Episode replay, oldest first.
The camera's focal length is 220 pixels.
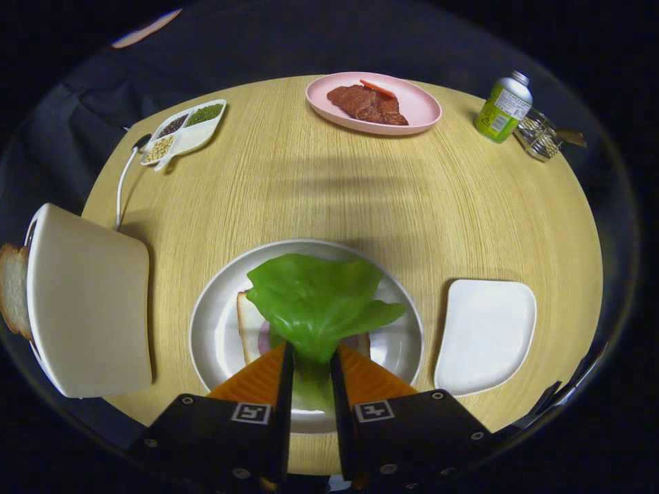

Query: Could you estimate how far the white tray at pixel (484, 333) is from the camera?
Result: 17.7cm
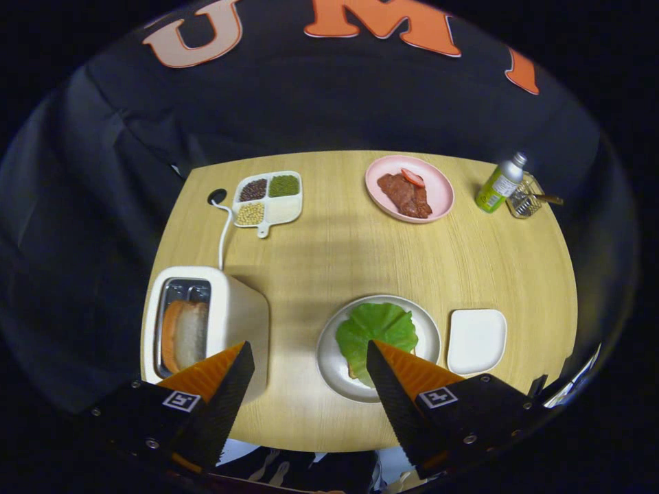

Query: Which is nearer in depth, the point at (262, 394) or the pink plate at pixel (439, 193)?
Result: the point at (262, 394)
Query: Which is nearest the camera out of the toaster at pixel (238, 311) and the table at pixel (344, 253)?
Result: the toaster
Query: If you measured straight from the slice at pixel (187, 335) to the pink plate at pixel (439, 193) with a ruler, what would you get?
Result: 55.9cm
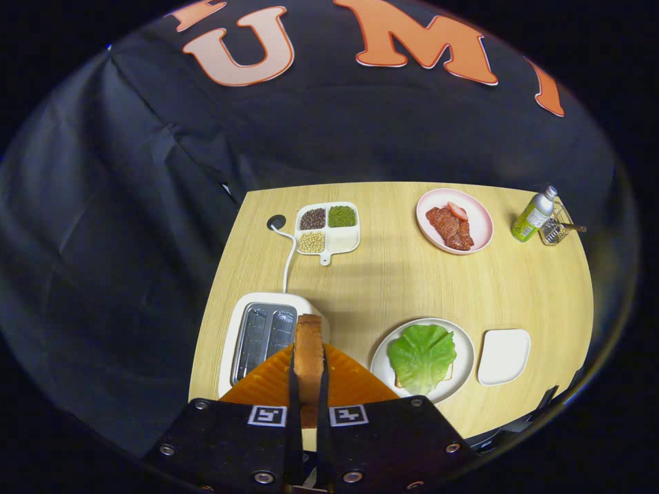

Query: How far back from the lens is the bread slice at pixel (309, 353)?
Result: 10.9cm
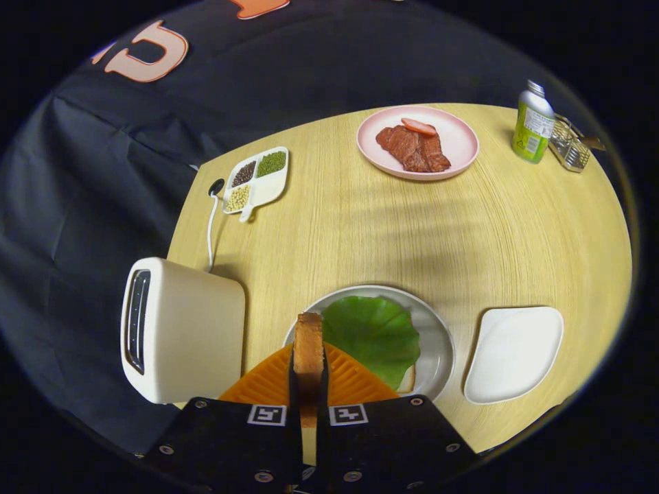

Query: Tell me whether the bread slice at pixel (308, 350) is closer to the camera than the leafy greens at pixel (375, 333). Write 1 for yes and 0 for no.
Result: 1
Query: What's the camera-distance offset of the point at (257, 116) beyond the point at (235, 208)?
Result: 17.0cm
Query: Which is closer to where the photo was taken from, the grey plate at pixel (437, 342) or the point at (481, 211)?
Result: the grey plate at pixel (437, 342)
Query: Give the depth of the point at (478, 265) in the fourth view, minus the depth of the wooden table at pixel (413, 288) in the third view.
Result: -21.2cm
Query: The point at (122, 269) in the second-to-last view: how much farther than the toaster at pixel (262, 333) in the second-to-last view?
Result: 23.4cm
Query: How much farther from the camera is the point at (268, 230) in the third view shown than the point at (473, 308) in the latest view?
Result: 39.1cm
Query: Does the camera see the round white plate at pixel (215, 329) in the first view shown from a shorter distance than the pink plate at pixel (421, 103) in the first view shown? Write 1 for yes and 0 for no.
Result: 1
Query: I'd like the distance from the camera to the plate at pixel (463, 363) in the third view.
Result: 32.0cm
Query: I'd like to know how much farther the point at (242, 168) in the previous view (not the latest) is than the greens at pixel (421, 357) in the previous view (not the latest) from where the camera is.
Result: 52.3cm
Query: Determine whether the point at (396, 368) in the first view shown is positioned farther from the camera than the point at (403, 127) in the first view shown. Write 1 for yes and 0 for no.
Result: 0
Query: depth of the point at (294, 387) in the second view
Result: 30.2cm
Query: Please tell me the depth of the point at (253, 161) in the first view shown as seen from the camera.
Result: 25.9cm
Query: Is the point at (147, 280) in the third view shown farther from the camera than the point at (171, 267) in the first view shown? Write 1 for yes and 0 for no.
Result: 1
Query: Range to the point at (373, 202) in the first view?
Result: 23.2cm
